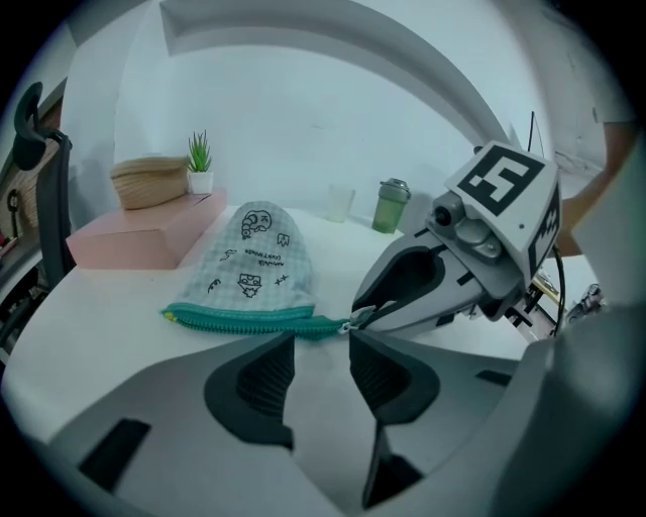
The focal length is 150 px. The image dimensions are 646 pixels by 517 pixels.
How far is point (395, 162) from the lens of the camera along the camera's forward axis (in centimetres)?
54.0

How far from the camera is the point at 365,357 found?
76 mm

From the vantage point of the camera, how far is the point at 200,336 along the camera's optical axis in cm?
10.0

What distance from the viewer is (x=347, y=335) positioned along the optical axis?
0.437ft

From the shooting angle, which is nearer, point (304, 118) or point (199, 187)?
point (199, 187)

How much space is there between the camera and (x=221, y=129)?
1.154 feet

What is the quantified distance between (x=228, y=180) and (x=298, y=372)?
0.581m

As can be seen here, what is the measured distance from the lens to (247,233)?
7.17 inches

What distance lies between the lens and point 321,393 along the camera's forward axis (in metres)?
0.087

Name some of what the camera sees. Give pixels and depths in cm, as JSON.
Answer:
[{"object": "zipper", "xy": [252, 321], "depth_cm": 10.9}]

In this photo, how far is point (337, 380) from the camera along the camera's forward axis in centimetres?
9.7

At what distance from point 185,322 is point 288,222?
0.163 m

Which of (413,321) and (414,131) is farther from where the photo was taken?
(414,131)

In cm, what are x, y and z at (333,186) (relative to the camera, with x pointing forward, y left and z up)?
(40.4, -3.4, 19.9)

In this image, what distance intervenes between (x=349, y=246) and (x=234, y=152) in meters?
0.483

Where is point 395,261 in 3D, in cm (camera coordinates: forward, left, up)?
(14.3, -7.3, -0.4)

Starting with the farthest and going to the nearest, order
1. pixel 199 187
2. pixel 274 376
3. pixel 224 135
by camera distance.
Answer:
pixel 224 135 → pixel 199 187 → pixel 274 376

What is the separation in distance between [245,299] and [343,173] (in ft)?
1.827
